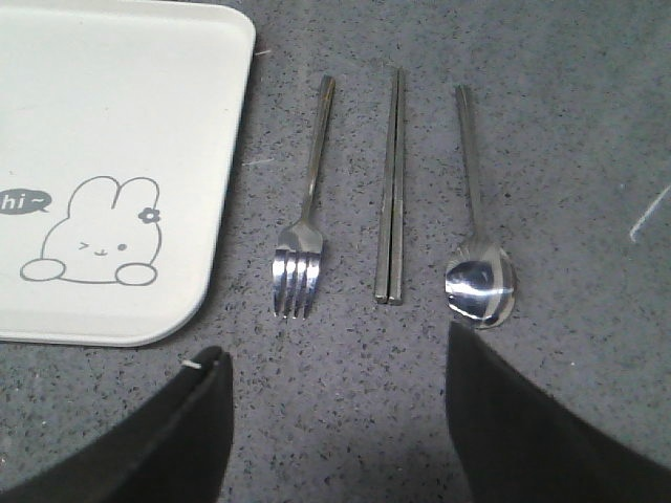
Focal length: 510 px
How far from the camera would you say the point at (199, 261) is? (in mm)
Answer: 269 millimeters
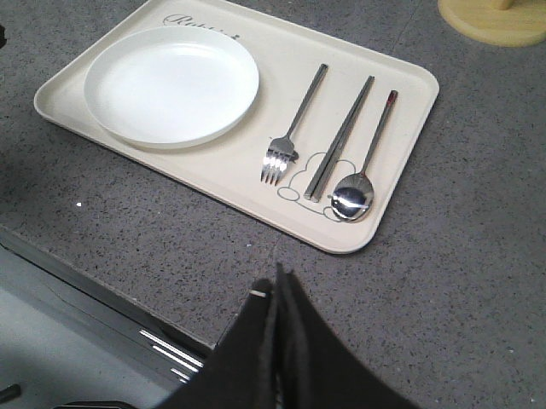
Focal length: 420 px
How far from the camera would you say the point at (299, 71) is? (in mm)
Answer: 490 millimeters
